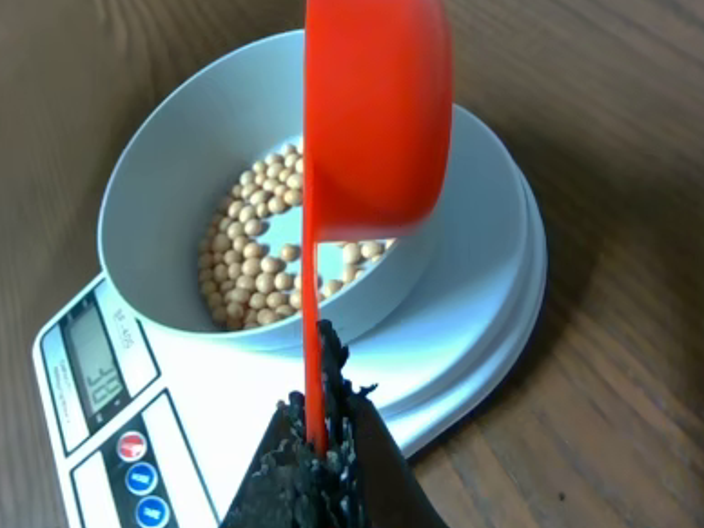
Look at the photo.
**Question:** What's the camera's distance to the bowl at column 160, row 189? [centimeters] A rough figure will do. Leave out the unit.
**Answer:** 22

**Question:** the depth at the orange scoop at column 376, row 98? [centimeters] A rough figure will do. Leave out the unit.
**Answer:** 12

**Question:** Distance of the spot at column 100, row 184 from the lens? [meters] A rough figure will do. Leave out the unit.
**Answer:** 0.34

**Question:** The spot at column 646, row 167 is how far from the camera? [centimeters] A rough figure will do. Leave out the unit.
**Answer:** 23

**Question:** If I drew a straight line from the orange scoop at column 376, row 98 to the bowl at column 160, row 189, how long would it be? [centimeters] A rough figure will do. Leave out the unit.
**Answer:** 12

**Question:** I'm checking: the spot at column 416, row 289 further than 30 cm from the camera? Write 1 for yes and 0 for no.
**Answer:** 0

